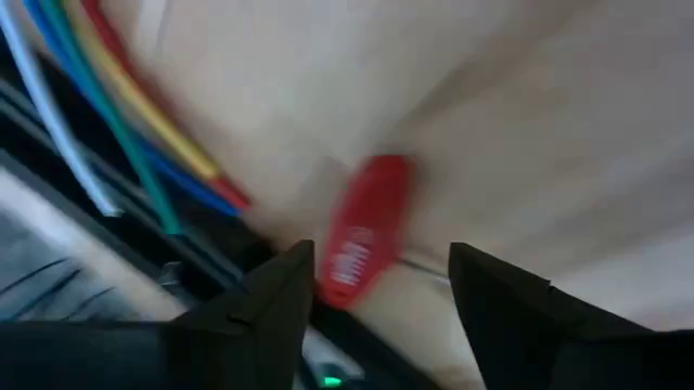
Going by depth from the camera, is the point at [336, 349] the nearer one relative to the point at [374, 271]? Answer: no
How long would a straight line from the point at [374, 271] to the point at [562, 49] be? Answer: 8.4cm
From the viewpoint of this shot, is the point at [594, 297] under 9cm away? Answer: no
